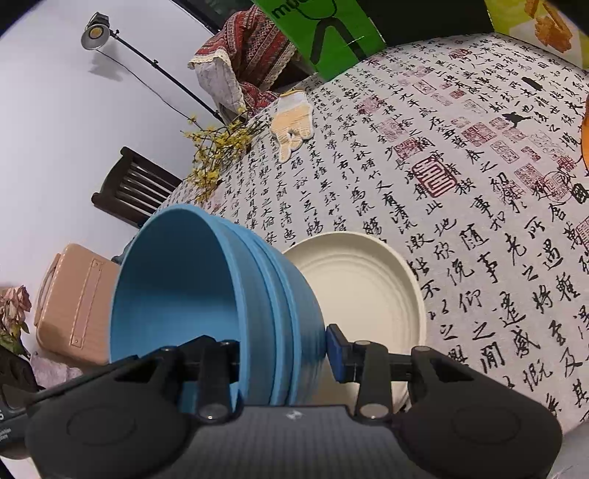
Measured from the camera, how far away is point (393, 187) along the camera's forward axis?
0.941 ft

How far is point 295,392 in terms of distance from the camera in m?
0.10

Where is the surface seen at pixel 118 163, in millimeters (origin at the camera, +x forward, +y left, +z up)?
(1015, 823, 473)

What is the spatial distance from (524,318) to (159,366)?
9.22 inches

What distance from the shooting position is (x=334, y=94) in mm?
467

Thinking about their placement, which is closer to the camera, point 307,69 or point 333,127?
point 333,127

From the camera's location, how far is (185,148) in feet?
5.24

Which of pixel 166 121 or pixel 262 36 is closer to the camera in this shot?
pixel 262 36

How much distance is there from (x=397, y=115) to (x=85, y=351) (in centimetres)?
82.2

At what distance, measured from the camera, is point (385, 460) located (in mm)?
40

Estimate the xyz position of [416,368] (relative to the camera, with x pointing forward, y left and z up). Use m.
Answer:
(0.077, -0.039, -0.033)

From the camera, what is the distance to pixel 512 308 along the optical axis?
163 mm

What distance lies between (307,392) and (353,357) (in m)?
0.03

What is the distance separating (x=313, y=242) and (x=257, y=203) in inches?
8.14

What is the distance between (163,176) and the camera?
47.81 inches

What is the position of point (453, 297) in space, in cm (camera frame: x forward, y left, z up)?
(20.1, -13.2, -2.6)

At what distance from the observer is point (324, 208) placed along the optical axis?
0.34 meters

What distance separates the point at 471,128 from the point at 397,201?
0.463ft

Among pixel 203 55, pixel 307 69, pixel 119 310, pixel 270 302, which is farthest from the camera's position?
pixel 307 69

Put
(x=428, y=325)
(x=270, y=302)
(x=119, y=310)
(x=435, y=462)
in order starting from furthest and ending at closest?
(x=428, y=325)
(x=119, y=310)
(x=270, y=302)
(x=435, y=462)

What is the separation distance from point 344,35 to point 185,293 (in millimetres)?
594

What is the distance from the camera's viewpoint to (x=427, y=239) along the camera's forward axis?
0.24 meters

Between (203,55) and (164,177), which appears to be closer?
(203,55)
